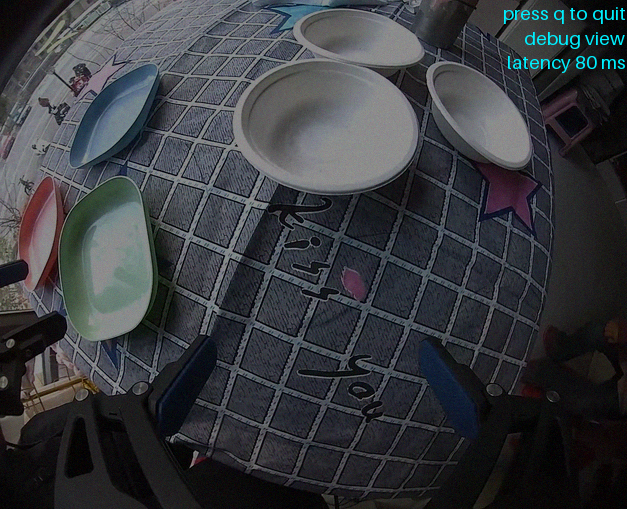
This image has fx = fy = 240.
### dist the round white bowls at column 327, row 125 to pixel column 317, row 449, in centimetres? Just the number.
36.3

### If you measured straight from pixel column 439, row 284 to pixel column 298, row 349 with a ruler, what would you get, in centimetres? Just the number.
16.0

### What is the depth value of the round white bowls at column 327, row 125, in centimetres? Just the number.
23.1

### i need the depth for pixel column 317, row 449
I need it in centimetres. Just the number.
21.8

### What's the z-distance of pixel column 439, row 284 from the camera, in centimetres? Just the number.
23.2

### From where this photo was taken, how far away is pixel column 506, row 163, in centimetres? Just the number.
18.5

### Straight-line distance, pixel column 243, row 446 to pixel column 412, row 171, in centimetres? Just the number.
36.6

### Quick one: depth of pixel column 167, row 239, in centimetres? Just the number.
22.1

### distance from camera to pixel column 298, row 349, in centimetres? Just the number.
22.5

